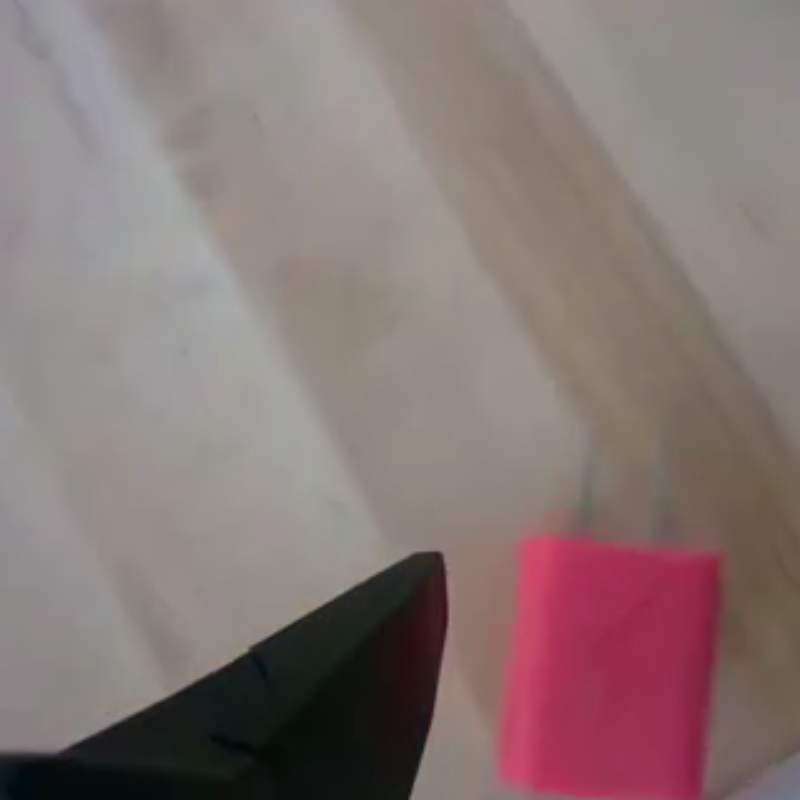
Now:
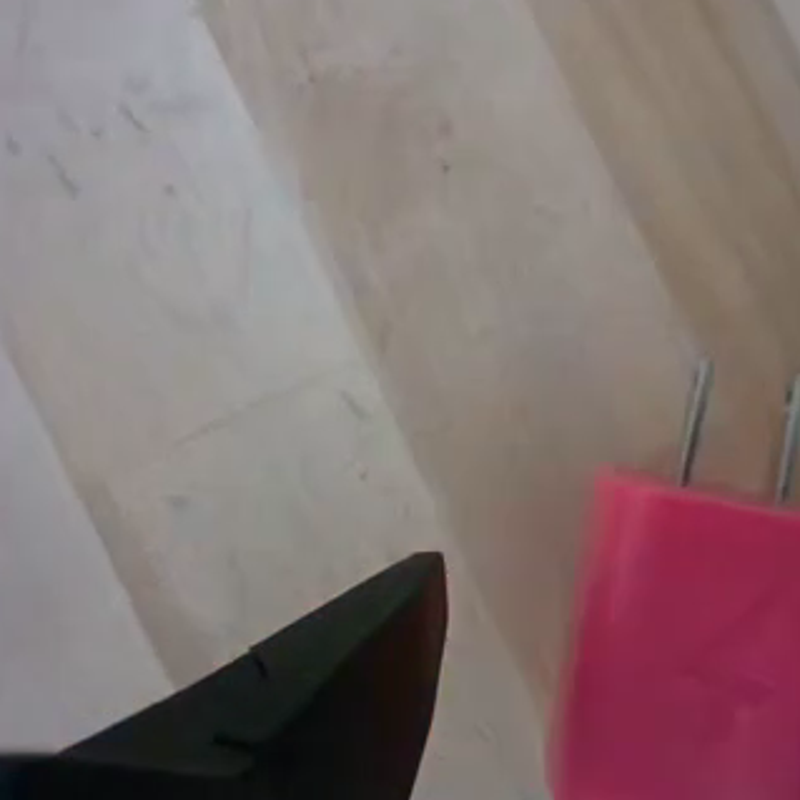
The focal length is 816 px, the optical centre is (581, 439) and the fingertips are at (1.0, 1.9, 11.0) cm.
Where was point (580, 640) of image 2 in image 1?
[516, 660]
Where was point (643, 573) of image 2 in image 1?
[555, 604]
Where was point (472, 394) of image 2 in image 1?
[423, 489]
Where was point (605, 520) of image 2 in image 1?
[525, 569]
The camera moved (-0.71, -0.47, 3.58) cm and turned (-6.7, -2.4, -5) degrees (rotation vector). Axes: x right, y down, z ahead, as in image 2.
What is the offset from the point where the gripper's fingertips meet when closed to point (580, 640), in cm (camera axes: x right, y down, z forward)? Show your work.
Match in image 1: (516, 660)
Lens distortion: small
With the camera's turn undone = (516, 660) rotated by (6.7, 2.4, 5) degrees = (537, 555)
Disparity in y = 555 - 640 = -85 px
Pixels from centre = 555 - 439 = 116 px
Depth = (focal length × move down - pixels from centre × move ahead) / disparity = (816 × (-0.47) - 116 × 3.58) / (-85) = (-383.52 - 415.28) / (-85) = -798.8 / (-85) = 9.4 cm
Right of the camera = (x - centre x) × depth / focal length = (580 - 581) × 9.4 / 816 = 0.0 cm
Down from the camera = (y - centre y) × depth / focal length = (640 - 439) × 9.4 / 816 = 2.3 cm
Offset = (right, down, depth) - fingertips = (0.0, 2.3, 9.4) - (1.0, 1.9, 11.0) = (-1.0, 0.4, -1.6) cm
If I closed now, would that point be between the fingertips? yes
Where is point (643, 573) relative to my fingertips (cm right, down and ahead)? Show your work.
Match in image 1: (555, 604)
Lens distortion: small
With the camera's turn undone = (555, 604) rotated by (6.7, 2.4, 5) degrees = (579, 505)
Disparity in y = 505 - 573 = -68 px
Pixels from centre = 505 - 439 = 66 px
Depth = (focal length × move down - pixels from centre × move ahead) / disparity = (816 × (-0.47) - 66 × 3.58) / (-68) = (-383.52 - 236.28) / (-68) = -619.8 / (-68) = 9.1 cm
Right of the camera = (x - centre x) × depth / focal length = (643 - 581) × 9.1 / 816 = 0.7 cm
Down from the camera = (y - centre y) × depth / focal length = (573 - 439) × 9.1 / 816 = 1.5 cm
Offset = (right, down, depth) - fingertips = (0.7, 1.5, 9.1) - (1.0, 1.9, 11.0) = (-0.3, -0.4, -1.9) cm
If I closed now, would that point be between the fingertips? maybe
